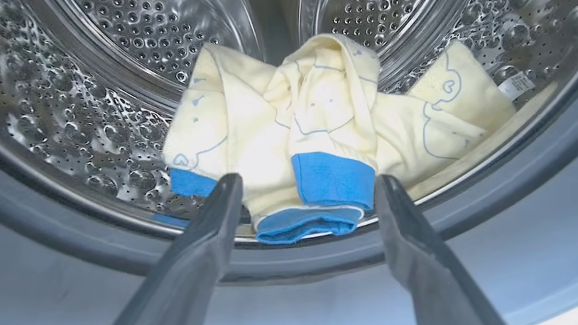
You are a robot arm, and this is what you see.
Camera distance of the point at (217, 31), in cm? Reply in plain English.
The camera sees the point at (217, 31) at a depth of 39.1 centimetres.
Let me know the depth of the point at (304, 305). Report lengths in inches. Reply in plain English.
From the viewpoint of this photo, the point at (304, 305) is 8.1 inches away.
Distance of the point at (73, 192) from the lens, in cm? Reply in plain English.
Looking through the camera, the point at (73, 192) is about 19.3 centimetres away.
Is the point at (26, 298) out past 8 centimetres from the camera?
yes
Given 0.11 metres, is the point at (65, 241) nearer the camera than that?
no
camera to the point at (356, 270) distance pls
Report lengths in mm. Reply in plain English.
The point at (356, 270) has a depth from the camera of 215 millimetres.
